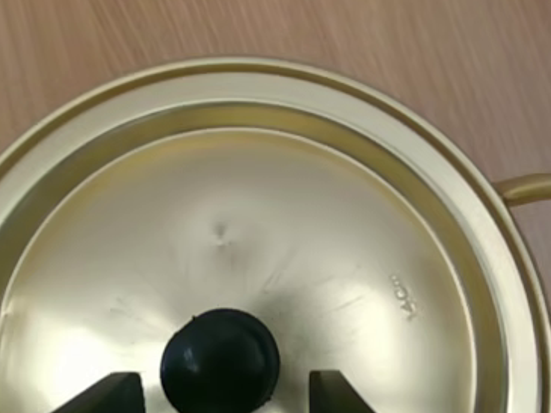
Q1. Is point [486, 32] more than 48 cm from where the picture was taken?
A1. No

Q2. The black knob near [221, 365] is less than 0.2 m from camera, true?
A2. Yes

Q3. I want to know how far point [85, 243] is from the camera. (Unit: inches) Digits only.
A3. 6.3

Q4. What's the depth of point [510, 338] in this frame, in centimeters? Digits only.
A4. 14.9

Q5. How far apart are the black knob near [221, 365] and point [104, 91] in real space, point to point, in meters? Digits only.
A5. 0.084

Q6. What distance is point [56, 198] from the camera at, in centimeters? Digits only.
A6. 16.2

